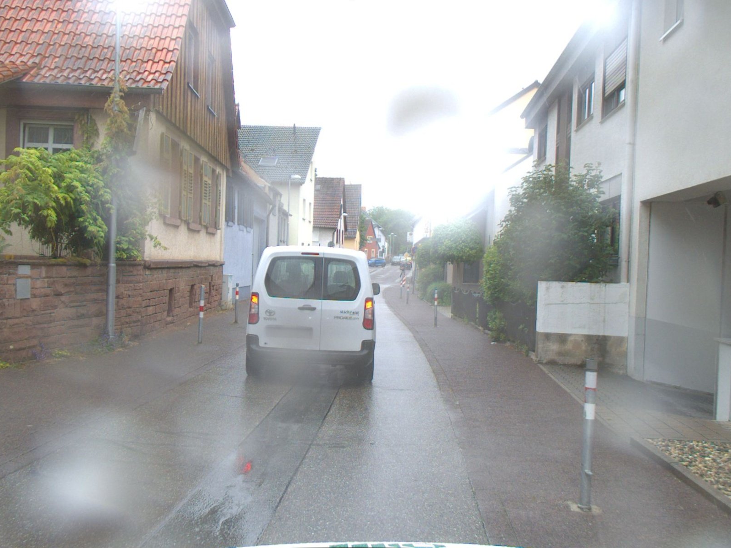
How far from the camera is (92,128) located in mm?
12864

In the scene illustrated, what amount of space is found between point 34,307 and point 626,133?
1045 cm

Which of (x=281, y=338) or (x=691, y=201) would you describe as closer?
(x=281, y=338)

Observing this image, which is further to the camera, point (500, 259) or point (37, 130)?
point (500, 259)

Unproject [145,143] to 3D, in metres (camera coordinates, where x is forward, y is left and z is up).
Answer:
(13.04, 3.92, 2.21)

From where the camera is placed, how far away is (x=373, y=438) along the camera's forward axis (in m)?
9.48

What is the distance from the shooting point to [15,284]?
9564 millimetres

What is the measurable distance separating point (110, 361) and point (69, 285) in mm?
1230

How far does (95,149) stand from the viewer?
13.0 m

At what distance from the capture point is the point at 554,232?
1270 centimetres

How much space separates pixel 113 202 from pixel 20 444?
6118 millimetres

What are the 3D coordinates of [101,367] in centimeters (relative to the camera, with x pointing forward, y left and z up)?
(1004, 362, -122)

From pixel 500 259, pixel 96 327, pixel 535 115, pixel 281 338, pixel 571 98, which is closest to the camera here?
pixel 281 338

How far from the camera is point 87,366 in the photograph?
10011 mm

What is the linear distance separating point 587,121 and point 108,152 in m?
10.3

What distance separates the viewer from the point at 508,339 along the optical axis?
51.3ft

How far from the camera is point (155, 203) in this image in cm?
1368

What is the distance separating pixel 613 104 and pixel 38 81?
10.8m

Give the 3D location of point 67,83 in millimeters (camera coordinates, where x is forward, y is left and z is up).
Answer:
(12798, 5222, 3178)

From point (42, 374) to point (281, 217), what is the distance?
107 feet

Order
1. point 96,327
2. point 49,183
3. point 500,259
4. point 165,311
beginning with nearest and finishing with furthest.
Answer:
point 49,183 → point 96,327 → point 165,311 → point 500,259

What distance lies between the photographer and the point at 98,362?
10.6 metres

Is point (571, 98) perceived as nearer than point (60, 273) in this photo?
No
